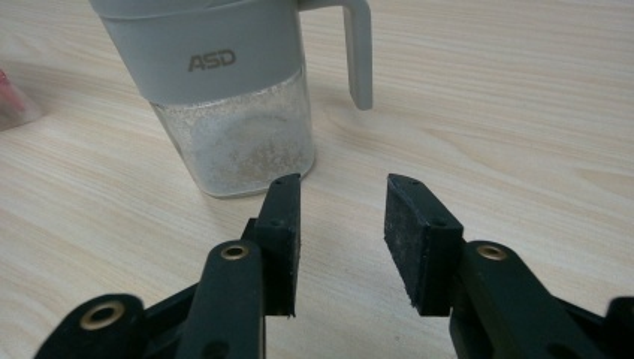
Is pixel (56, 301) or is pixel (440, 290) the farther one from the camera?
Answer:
pixel (56, 301)
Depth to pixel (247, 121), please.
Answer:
6.0 in
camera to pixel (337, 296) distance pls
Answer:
5.8 in
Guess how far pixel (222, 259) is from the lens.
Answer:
2.6 in
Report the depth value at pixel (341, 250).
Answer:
6.4 in
